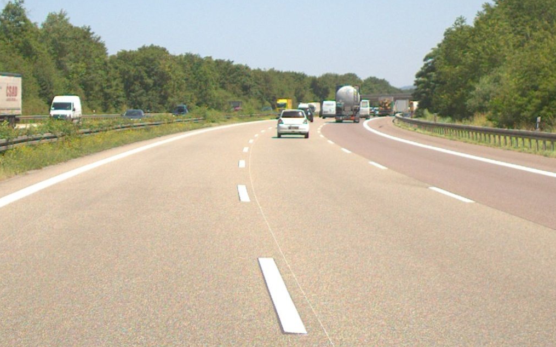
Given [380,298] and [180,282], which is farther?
[180,282]

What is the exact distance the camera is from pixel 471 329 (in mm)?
13385

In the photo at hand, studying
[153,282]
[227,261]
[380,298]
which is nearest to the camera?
[380,298]

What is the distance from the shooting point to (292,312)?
1435 cm

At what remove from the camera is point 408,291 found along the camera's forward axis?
16196 mm

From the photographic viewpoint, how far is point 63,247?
20770 millimetres

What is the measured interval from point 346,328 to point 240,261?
18.6 ft

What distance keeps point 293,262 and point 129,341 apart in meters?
6.86

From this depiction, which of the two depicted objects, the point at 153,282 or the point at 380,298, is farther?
the point at 153,282

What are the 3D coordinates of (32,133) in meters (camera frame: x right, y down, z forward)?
(-6.62, -1.06, 50.64)

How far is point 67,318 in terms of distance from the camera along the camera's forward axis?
13660mm

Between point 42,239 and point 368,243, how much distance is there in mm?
3775

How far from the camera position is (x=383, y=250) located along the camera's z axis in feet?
67.7

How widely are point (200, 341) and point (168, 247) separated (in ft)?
27.4

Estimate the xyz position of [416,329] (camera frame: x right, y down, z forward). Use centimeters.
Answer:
(98, 110, 1336)

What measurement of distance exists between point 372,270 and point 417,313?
12.6ft

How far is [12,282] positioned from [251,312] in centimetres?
307

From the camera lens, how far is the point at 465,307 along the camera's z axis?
48.7ft

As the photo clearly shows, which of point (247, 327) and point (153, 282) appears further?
point (153, 282)

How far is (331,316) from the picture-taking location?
14.1 meters

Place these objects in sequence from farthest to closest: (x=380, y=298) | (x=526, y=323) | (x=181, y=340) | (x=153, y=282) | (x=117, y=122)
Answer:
(x=117, y=122) → (x=153, y=282) → (x=380, y=298) → (x=526, y=323) → (x=181, y=340)

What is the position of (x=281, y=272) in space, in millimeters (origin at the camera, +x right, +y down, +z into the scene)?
(36, 929, 17754)

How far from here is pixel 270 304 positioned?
49.1 feet
